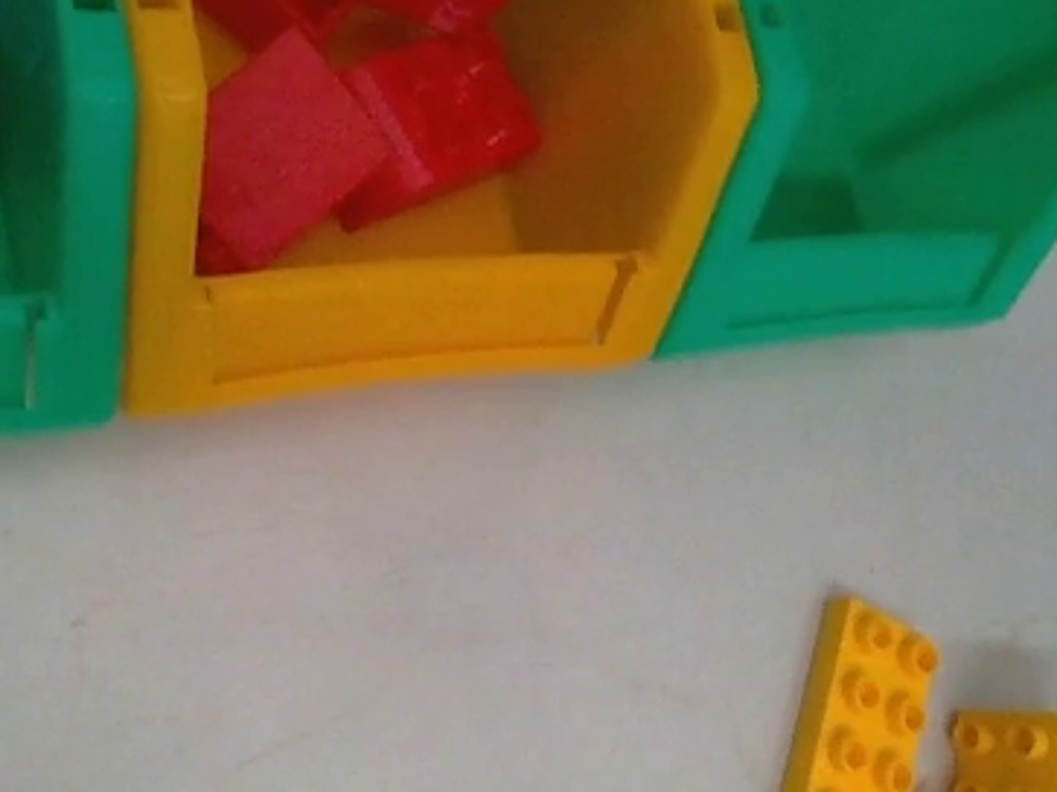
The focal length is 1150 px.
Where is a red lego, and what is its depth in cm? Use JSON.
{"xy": [446, 103], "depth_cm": 25.5}
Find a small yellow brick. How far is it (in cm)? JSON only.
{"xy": [848, 781], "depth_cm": 28.6}
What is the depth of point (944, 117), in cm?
30.7
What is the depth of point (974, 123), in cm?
30.0
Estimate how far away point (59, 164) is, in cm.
17.5
